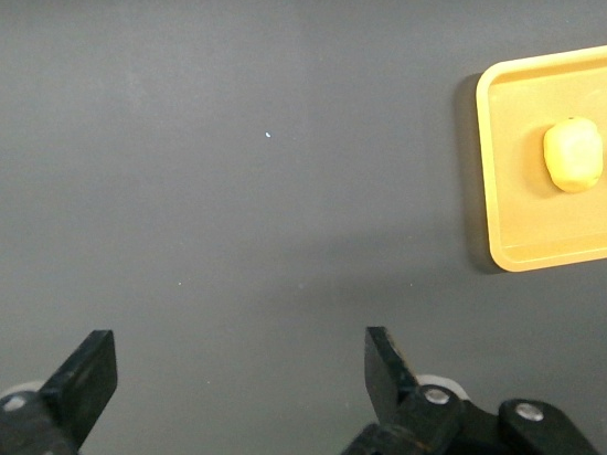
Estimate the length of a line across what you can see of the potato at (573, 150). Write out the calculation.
Physical size ~ 9.2 cm
Edge pixels: (573, 117), (573, 192)
Size in the image = 192 - 117 = 75 px
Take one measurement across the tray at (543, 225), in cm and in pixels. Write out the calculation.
Physical size ~ 26.5 cm
Edge pixels: (545, 55), (564, 263)
Size in the image = sqrt((564 - 545)**2 + (263 - 55)**2) = 209 px
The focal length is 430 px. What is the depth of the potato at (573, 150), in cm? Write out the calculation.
Depth = focal length * physical size / size in the image = 430 * 9.2 / 75 = 52.7 cm
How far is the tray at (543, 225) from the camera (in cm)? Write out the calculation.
Depth = focal length * physical size / size in the image = 430 * 26.5 / 209 = 54.5 cm
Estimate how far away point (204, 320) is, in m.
0.57
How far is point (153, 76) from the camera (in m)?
0.53
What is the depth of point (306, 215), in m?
0.56
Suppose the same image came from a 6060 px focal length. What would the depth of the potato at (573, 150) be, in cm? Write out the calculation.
Depth = focal length * physical size / size in the image = 6060 * 9.2 / 75 = 743.4 cm
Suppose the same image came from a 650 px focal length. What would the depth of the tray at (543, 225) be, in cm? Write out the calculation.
Depth = focal length * physical size / size in the image = 650 * 26.5 / 209 = 82.4 cm
